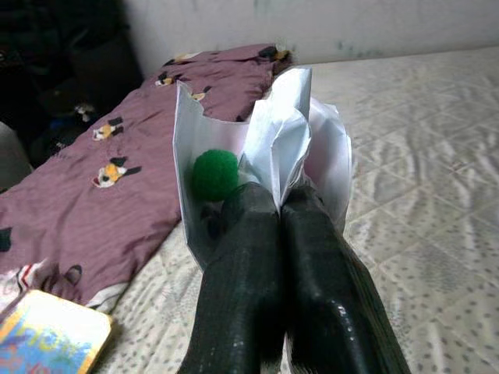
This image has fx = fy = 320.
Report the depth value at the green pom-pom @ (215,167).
9.8 cm.
